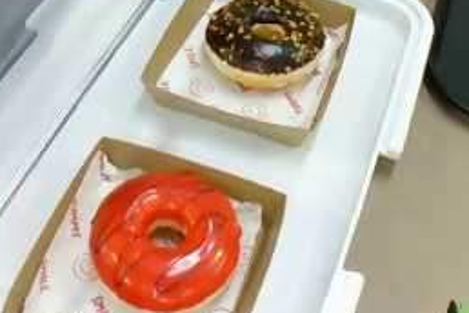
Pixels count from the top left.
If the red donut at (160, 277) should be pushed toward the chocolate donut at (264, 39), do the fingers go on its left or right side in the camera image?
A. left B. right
A

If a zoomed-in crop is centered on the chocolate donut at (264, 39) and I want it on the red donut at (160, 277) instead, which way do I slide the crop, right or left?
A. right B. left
B

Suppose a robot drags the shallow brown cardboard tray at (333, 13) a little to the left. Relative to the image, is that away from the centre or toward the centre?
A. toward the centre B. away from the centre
A

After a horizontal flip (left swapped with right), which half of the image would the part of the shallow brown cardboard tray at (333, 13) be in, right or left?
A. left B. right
A

